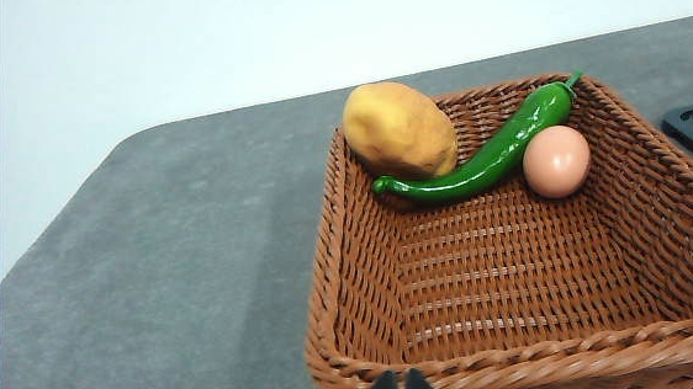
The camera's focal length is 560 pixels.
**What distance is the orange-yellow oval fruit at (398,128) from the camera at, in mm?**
356

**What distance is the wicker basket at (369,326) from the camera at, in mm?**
270

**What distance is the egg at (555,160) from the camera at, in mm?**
356

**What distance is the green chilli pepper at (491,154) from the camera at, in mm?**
390

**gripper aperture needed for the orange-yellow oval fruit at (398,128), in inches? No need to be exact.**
3

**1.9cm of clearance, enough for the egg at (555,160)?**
no

